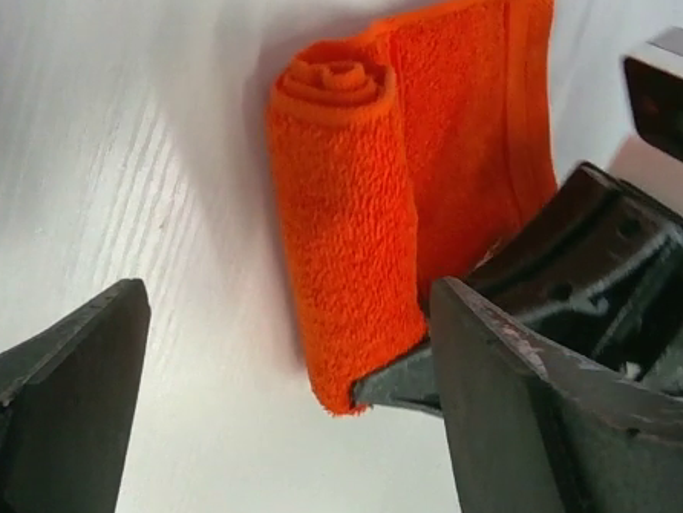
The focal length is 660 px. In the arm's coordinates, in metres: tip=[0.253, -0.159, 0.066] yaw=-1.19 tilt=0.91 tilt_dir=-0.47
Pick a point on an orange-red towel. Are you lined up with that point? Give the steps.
Orange-red towel: at (400, 209)
Spot straight below the gripper: (145, 228)
Gap right in the picture ~ 0.072 m
Gap up in the picture ~ -0.003 m
Picture right, in the arm's axes = (cos(yaw), sin(yaw)) = (cos(-1.19), sin(-1.19)) = (0.372, -0.928)
Picture up, in the arm's axes = (-sin(yaw), cos(yaw)) = (0.928, 0.372)
Move = gap right * picture right + gap up * picture up = 0.072 * (0.372, -0.928) + (-0.003) * (0.928, 0.372) = (0.024, -0.068) m
New position = tip + move = (0.253, -0.159) + (0.024, -0.068) = (0.277, -0.227) m
Length of the move = sqrt(0.024**2 + (-0.068)**2) = 0.072 m
Lined up (within 0.02 m)? 0.072 >= 0.02, so no
